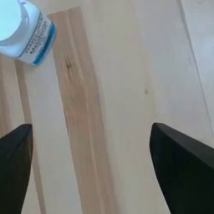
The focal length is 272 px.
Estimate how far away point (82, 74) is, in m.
0.277
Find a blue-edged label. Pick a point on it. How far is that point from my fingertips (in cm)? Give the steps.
Where the fingertips would meet: at (95, 136), depth ≈ 10.9 cm
Blue-edged label: at (40, 39), depth ≈ 25.1 cm
Ahead = object depth - fingertip depth = 25.1 - 10.9 = 14.2 cm
Right of the fingertips ≈ -3.7 cm
Down from the fingertips ≈ -6.5 cm
Total distance = √(ahead² + right² + down²) = √(14.2² + (-3.7)² + (-6.5)²) = 16.0 cm
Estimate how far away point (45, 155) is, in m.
0.281
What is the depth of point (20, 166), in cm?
8.4
